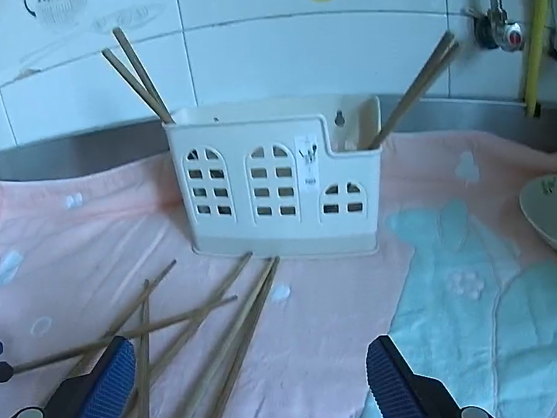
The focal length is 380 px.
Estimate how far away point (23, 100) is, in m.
0.499
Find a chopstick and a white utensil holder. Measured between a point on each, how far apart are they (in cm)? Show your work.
Chopstick: pixel (447, 46), depth ≈ 21.9 cm
White utensil holder: pixel (275, 175), depth ≈ 33.0 cm
Gap across the image ≈ 14.4 cm
Depth gap = 33.0 - 21.9 = 11.1 cm
Straight-line distance = √(gap across the image² + depth gap²) = √(14.4² + 11.1²) = 18.2 cm
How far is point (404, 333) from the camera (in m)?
0.274
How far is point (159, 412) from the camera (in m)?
0.247
